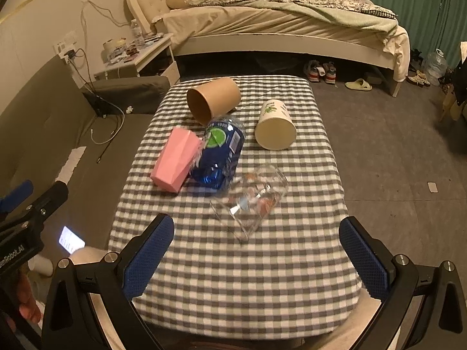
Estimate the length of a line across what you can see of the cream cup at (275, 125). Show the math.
True span ≈ 6.8 cm
Opposite edges: (258, 120), (296, 131)
Apparent span = √((296 - 258)² + (131 - 120)²) = 40 px
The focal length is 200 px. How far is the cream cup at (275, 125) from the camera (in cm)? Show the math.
Depth = focal length · true span / apparent span = 200 · 6.8 / 40 = 34.0 cm
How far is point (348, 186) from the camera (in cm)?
88.2
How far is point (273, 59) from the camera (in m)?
1.578
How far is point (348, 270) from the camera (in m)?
0.228
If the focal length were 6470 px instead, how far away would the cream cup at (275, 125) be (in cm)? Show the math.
Depth = focal length · true span / apparent span = 6470 · 6.8 / 40 = 1099.9 cm
